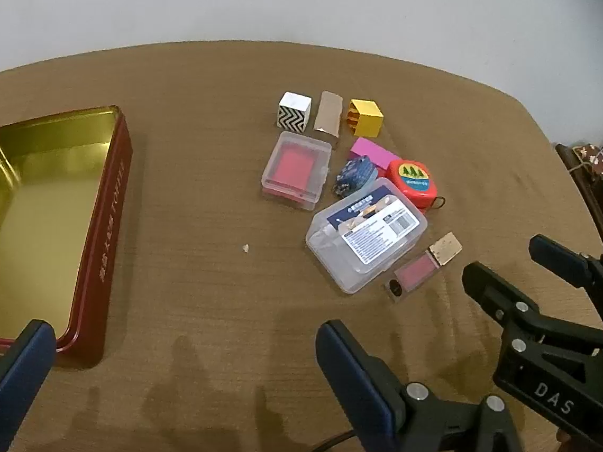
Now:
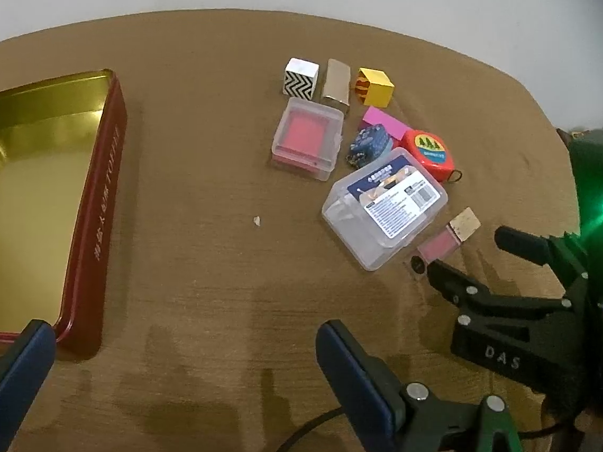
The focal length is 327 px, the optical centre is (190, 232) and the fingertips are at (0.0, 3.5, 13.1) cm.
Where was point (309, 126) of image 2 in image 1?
[298, 159]
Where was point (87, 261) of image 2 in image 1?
[93, 281]
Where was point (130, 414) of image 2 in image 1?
[129, 419]
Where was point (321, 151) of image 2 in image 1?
[308, 184]
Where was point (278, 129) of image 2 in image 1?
[269, 163]
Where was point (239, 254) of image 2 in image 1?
[229, 277]
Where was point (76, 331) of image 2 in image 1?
[81, 342]
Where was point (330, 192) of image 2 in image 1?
[312, 222]
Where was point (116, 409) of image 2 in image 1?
[116, 414]
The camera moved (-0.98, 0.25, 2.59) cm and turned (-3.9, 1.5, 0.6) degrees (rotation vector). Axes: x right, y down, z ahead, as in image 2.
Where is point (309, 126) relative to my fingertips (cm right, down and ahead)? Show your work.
Match in image 1: (298, 159)
Lens distortion: too large to triangulate
Depth ≈ 25.9 cm
Right of the camera ≈ 10.3 cm
Down from the camera ≈ -9.2 cm
Offset = (right, down, depth) - fingertips = (10.3, -9.2, 25.9) - (0.0, 3.5, 13.1) = (10.3, -12.7, 12.8) cm
Between the fingers? no
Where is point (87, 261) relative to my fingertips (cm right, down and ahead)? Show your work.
Match in image 1: (93, 281)
Lens distortion: small
Corrected for the turn = (93, 281) rotated by (3.9, -1.5, -0.6) degrees = (85, 260)
Parallax in x = 85 - 87 = -2 px, too small to triangulate
Depth ≈ 18.4 cm
Right of the camera ≈ -6.0 cm
Down from the camera ≈ 1.7 cm
Offset = (right, down, depth) - fingertips = (-6.0, 1.7, 18.4) - (0.0, 3.5, 13.1) = (-6.0, -1.8, 5.3) cm
Between the fingers? no
